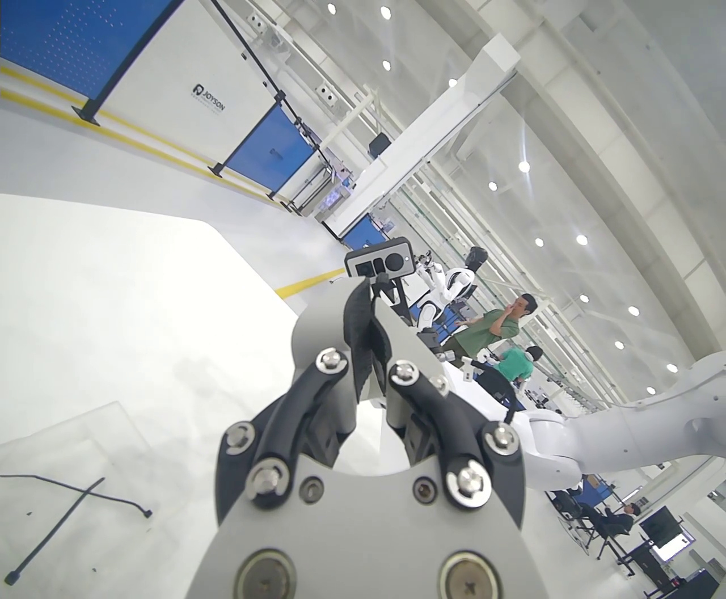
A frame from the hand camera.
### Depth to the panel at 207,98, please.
Approximately 2.17 meters.

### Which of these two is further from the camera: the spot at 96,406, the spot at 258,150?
The spot at 258,150.

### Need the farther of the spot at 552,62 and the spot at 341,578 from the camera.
The spot at 552,62.

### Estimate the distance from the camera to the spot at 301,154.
Approximately 3.77 meters.

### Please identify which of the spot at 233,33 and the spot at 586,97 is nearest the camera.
The spot at 233,33.

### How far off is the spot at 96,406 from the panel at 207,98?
Approximately 2.88 meters.

